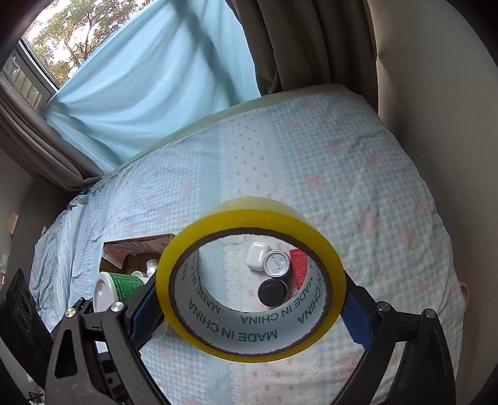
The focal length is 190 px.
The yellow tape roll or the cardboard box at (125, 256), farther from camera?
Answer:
The cardboard box.
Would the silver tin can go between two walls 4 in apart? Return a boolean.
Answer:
True
